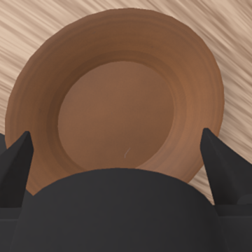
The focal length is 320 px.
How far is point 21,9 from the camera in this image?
17.7 cm

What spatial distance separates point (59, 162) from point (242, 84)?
150 mm

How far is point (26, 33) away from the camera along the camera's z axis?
18.3 cm

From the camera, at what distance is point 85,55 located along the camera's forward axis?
0.621 feet

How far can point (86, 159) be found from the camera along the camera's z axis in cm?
22.5

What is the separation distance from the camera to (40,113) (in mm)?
194

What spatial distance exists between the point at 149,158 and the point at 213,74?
0.077 metres

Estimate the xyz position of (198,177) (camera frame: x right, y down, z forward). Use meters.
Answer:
(0.062, 0.044, 0.274)

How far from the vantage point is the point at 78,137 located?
0.710 feet

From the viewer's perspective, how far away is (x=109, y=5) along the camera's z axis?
0.631 feet

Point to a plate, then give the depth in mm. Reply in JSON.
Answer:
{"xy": [117, 97], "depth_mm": 214}

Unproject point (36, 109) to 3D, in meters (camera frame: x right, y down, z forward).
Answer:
(-0.055, -0.010, 0.191)

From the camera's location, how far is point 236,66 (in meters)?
0.240
